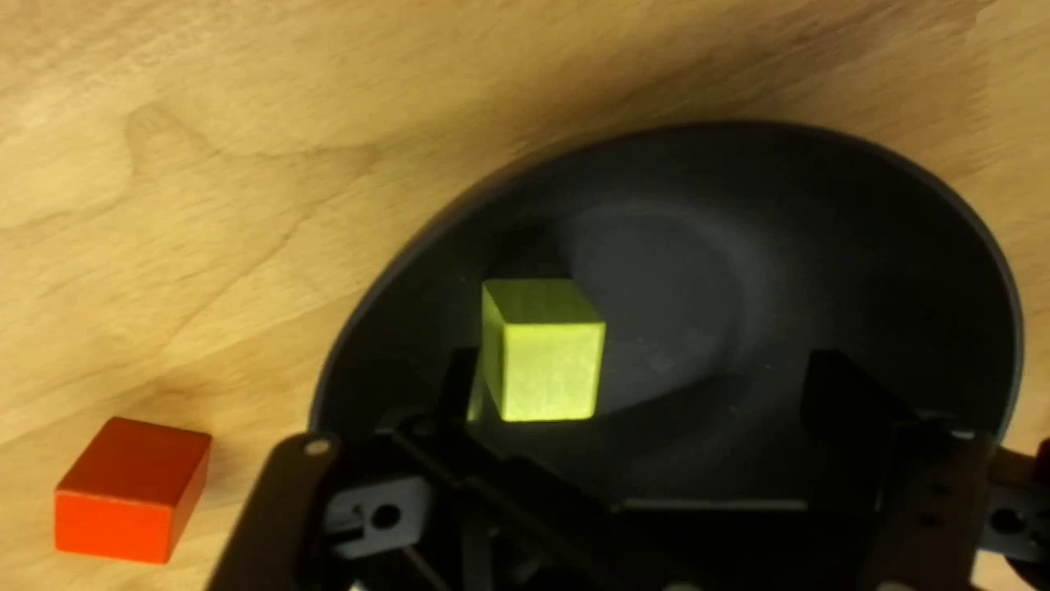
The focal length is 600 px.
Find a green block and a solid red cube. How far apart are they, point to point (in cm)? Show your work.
Green block: pixel (541, 321), depth ~ 16.5 cm
Solid red cube: pixel (129, 489), depth ~ 18.4 cm
Offset across the image ~ 13.6 cm
Depth offset = 18.4 - 16.5 = 1.9 cm
Distance = sqrt(offset across the image**2 + depth offset**2) = sqrt(13.6**2 + 1.9**2) = 13.7 cm
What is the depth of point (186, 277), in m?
0.182
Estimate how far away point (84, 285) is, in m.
0.180
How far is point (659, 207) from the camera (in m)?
0.177
